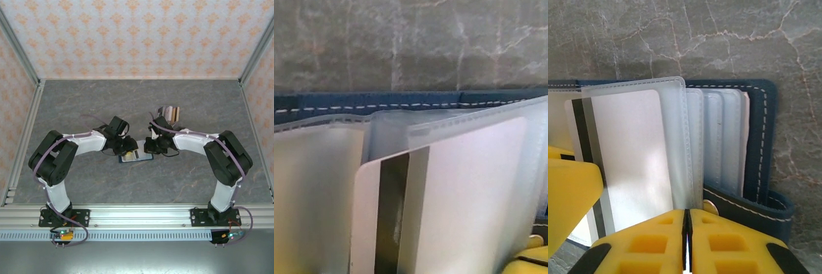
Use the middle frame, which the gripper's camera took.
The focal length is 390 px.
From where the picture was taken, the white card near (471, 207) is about 0.10 metres away.
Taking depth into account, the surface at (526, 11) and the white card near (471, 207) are 0.06 metres apart.
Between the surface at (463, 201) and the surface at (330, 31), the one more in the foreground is the surface at (330, 31).
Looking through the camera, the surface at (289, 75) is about 0.07 metres away.
